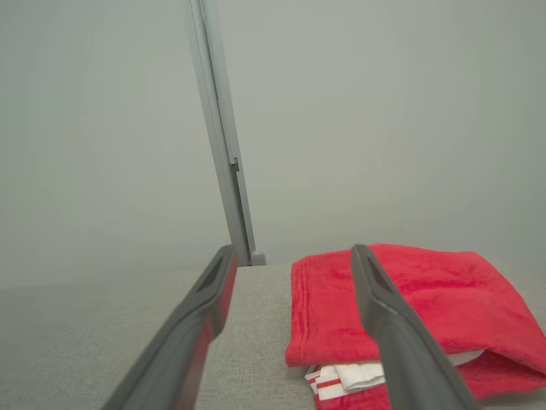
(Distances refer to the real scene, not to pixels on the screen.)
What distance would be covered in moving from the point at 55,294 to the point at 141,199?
353 millimetres

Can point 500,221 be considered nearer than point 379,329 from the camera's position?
No

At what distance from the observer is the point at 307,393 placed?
8.78 inches

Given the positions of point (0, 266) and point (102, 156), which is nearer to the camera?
point (102, 156)

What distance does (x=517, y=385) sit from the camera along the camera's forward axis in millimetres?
183

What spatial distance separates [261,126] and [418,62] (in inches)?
14.76

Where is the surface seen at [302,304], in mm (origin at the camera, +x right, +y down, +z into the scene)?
(30, 99, 272)

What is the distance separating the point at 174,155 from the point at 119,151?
141 mm

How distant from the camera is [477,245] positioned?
71.8 centimetres

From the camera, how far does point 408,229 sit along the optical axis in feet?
2.393

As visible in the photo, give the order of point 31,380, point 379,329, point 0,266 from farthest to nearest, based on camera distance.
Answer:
point 0,266 → point 31,380 → point 379,329

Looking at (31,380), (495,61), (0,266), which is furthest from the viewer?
(0,266)

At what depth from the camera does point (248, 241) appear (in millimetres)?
804

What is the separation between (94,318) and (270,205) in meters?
0.469

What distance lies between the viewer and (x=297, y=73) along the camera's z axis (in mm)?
648

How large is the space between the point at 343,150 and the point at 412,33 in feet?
0.913

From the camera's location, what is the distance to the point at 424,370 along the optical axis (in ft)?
0.185

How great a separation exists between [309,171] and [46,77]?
2.185 ft

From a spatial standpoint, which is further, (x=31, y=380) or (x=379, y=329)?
(x=31, y=380)

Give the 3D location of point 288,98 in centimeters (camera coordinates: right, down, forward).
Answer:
(3.5, -24.4, 66.5)

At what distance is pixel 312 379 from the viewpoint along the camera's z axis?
22.4cm

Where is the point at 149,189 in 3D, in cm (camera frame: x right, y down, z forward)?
(-32.5, -4.0, 76.5)

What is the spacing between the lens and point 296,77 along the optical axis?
0.650 metres
